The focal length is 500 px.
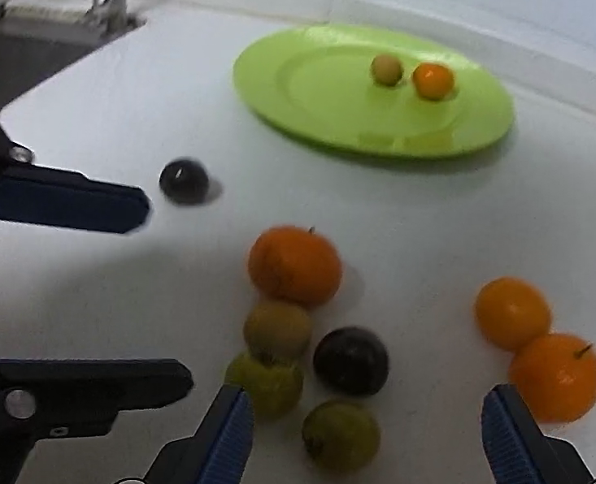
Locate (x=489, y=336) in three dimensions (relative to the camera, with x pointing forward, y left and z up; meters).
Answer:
(0.214, -0.087, -0.043)

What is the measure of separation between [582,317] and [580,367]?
74 mm

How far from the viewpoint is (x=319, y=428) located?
6.60 inches

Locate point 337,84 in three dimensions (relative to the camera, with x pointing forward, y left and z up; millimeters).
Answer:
(387, -30, 126)

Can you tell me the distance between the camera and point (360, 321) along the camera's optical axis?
8.97 inches

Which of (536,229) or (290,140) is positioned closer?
(536,229)

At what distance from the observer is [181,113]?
352mm

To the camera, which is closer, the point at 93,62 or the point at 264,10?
the point at 93,62

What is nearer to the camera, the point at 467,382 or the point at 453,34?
the point at 467,382

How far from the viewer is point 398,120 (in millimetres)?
352

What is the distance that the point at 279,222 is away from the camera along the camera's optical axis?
27.3 centimetres

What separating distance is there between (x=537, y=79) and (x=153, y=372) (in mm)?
447

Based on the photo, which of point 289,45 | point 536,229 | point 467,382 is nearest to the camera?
point 467,382

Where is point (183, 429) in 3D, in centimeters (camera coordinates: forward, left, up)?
(18.5, 4.7, -7.3)

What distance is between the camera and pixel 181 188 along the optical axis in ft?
0.874

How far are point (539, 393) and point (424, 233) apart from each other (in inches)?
4.71

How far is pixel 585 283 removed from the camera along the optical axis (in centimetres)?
25.4

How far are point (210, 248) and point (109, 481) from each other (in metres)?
0.129

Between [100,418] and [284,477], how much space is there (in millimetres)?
87

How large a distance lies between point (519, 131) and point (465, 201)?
124 millimetres

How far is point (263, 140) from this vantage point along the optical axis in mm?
330

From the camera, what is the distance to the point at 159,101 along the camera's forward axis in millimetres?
362

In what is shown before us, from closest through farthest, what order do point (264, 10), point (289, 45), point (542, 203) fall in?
1. point (542, 203)
2. point (289, 45)
3. point (264, 10)
